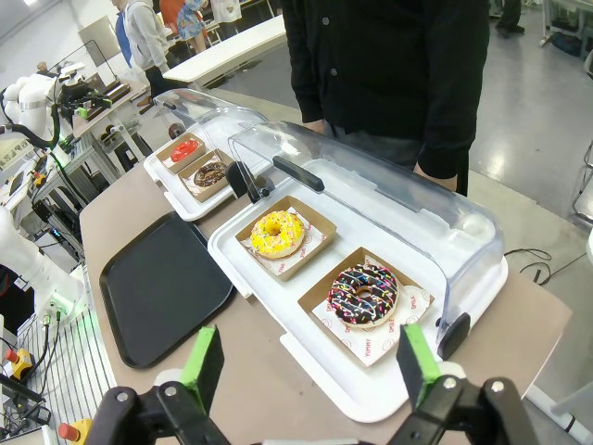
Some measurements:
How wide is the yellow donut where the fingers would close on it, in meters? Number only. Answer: 0.086
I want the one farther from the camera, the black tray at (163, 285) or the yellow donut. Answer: black tray
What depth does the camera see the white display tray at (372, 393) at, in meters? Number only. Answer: 0.365
